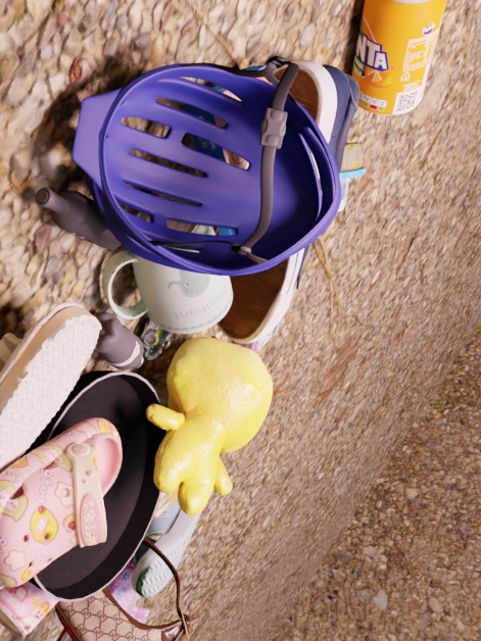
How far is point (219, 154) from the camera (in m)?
0.800
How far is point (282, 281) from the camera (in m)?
0.884
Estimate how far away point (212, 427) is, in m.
0.909
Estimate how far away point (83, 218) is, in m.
0.688
